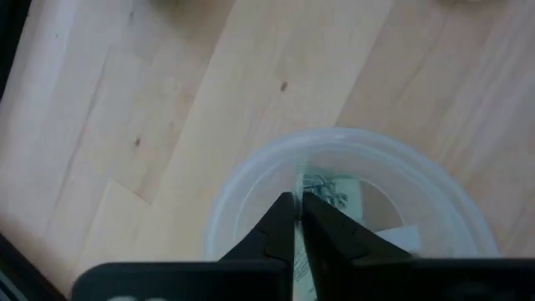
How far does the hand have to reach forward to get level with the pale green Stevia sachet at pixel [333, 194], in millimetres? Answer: Approx. 35mm
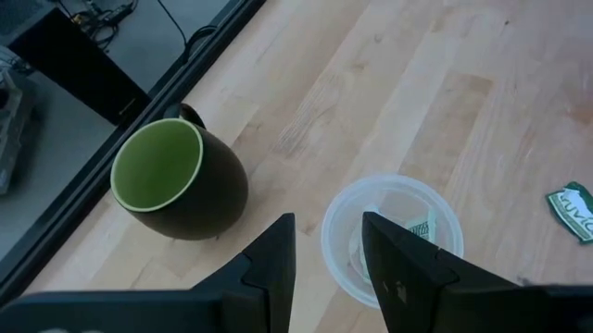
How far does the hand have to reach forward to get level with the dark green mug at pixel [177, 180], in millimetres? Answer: Approx. 169mm
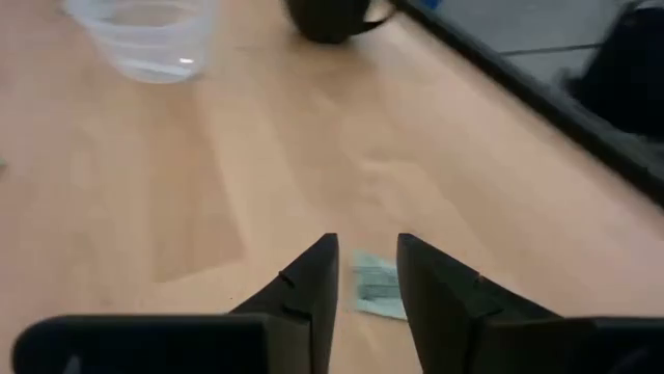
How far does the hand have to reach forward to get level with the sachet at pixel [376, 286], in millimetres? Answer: Approx. 59mm
